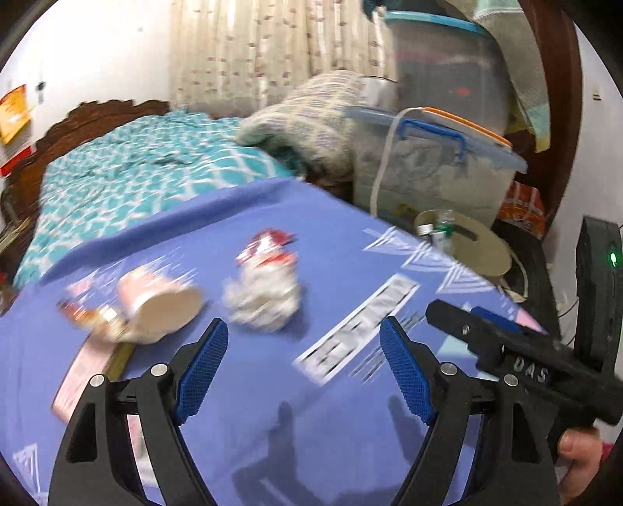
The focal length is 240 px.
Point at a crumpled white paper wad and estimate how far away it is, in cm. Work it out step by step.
Position in the image: (264, 300)
Edges: (261, 257), (261, 329)
Span in pixels = 329 - 257 = 72 px
True span: about 6.9 cm
Depth = focal length * true span / span in pixels = 240 * 6.9 / 72 = 23.0 cm
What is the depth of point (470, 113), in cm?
37.9
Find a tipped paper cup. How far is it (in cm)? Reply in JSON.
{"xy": [164, 308], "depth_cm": 19.7}
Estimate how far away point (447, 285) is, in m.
0.267
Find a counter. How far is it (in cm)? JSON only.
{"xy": [312, 409], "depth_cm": 16.5}
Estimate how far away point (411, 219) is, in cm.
58.4
